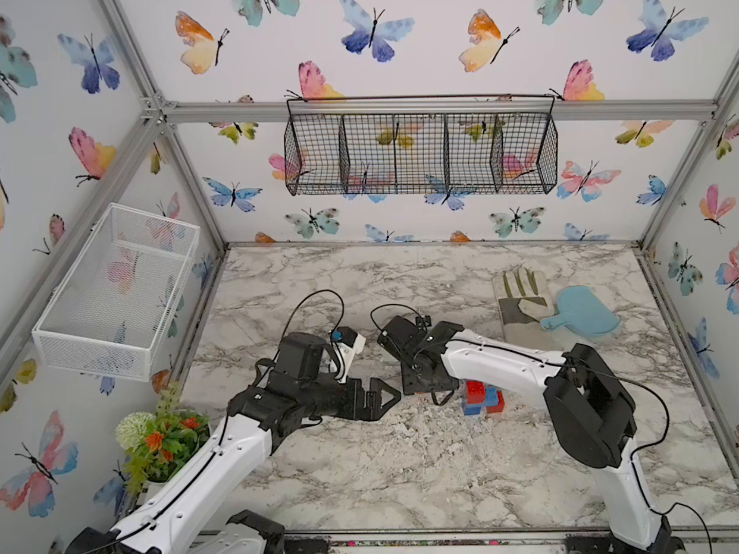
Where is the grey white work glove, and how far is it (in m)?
(531, 289), 1.123 m
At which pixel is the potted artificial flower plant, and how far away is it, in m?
(157, 444), 0.691 m
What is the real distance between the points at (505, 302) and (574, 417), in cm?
59.8
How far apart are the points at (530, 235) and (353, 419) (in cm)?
78.9
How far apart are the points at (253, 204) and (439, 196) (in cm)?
48.6
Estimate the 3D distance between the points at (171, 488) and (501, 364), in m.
0.41
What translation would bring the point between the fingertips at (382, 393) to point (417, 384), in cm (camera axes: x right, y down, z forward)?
6.3, -0.8, 4.2
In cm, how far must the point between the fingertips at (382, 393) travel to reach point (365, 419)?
9.9
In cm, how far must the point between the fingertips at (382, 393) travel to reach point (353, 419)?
11.2
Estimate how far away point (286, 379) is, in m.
0.63
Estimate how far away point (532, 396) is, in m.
0.57
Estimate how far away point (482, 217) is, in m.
1.22
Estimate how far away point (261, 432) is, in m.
0.55
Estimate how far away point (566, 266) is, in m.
1.18
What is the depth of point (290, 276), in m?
1.16
